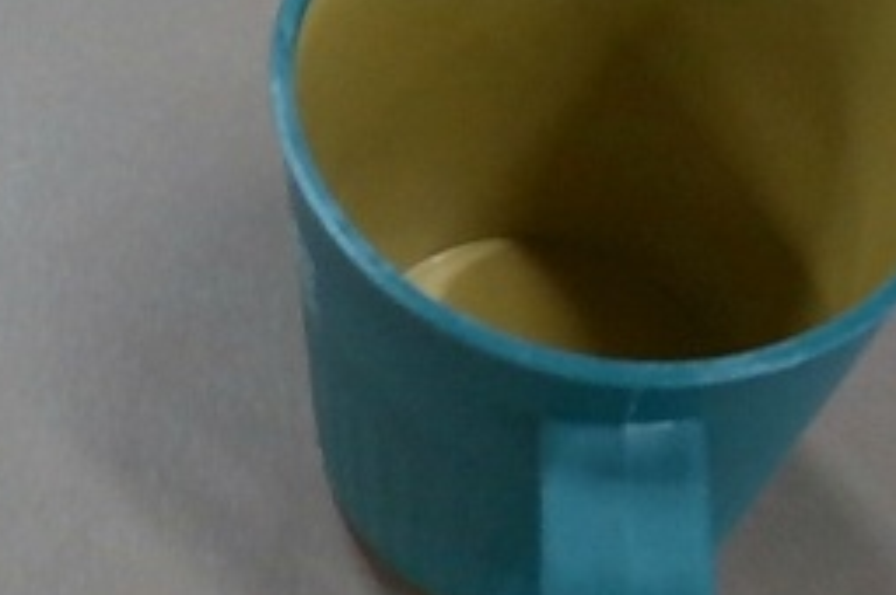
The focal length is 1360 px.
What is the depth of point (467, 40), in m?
0.20
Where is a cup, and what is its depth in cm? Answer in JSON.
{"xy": [624, 103], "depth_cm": 20.9}
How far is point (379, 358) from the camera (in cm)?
15.2
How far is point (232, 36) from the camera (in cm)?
28.4
